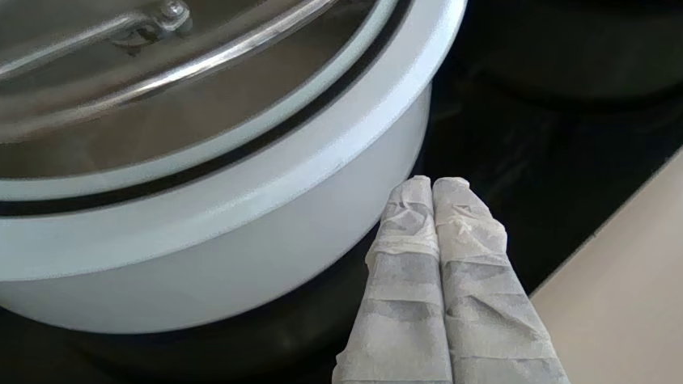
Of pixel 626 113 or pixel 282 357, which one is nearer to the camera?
pixel 282 357

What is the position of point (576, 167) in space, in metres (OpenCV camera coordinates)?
(0.150, -0.016, 0.324)

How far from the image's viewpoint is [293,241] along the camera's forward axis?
24.2cm

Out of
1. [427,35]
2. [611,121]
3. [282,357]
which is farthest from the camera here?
[611,121]

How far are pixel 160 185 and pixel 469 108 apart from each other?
230 mm

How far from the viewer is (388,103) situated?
205 millimetres

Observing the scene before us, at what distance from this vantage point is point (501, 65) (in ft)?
1.229

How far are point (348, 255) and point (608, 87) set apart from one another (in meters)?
0.218

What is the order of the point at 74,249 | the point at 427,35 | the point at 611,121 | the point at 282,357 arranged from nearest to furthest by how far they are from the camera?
the point at 74,249 < the point at 427,35 < the point at 282,357 < the point at 611,121

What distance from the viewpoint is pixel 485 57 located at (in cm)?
38.0

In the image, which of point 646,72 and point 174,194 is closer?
point 174,194

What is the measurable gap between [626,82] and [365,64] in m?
0.240

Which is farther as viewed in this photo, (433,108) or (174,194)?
(433,108)

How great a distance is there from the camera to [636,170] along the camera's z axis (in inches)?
12.52

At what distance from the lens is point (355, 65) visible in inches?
8.39

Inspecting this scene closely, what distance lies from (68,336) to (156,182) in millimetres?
154

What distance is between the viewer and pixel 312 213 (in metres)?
0.235

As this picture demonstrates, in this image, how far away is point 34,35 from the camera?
0.394 m

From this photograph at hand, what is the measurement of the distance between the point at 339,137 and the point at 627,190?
8.37 inches

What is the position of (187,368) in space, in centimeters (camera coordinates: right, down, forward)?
(-8.2, 9.4, 28.1)

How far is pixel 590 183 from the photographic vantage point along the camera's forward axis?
1.041 ft

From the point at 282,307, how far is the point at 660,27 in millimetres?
344

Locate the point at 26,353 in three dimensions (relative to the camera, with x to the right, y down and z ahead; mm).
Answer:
(-168, 87, 290)
